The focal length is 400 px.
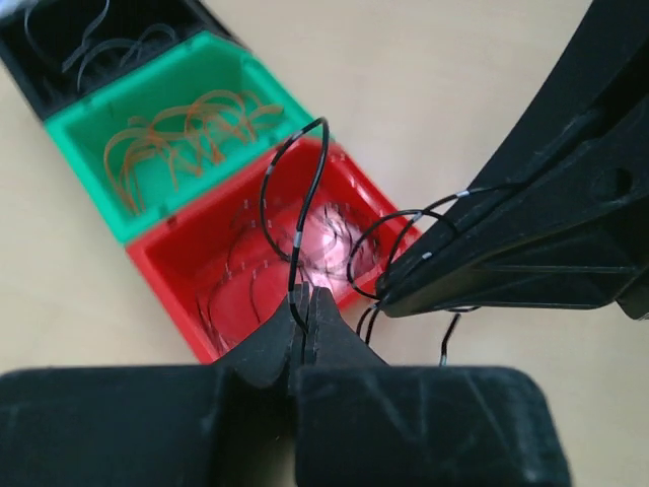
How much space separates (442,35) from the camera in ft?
1.390

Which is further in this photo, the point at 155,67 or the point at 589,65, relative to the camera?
the point at 155,67

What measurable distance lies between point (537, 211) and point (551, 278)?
32 millimetres

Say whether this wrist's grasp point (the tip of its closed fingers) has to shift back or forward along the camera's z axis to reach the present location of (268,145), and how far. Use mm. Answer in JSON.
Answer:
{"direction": "forward", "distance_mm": 133}

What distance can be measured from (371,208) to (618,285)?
7.54 inches

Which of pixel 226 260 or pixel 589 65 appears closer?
pixel 589 65

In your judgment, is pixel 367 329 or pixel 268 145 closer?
pixel 268 145

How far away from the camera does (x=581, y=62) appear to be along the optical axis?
105 mm

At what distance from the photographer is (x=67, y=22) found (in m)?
0.353

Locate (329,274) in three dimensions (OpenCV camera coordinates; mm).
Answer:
(1, 21, 329)

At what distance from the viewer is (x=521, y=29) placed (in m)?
0.427

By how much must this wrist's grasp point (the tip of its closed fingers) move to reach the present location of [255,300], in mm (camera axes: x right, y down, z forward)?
(-53, 25, 171)

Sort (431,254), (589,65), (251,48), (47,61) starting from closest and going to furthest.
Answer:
(589,65), (431,254), (47,61), (251,48)

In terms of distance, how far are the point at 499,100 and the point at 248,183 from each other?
0.900 ft

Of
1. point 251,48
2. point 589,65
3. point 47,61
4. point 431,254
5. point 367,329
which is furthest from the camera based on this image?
point 251,48

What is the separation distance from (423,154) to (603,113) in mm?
275

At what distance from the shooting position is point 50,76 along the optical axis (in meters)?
0.330

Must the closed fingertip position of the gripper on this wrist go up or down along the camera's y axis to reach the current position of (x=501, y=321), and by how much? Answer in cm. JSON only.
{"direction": "down", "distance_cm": 4.2}

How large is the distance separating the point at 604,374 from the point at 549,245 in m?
0.264

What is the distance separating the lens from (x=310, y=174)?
13.41 inches

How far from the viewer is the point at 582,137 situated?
107 mm

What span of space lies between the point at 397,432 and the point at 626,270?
12.8 centimetres

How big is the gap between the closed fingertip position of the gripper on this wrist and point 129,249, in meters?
0.164

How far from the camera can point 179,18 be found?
377 millimetres

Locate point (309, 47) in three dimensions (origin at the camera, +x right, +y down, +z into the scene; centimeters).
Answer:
(-1.9, -21.3, 41.5)

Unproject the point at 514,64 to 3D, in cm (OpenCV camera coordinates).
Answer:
(19.6, -19.3, 41.1)

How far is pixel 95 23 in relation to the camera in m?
0.361
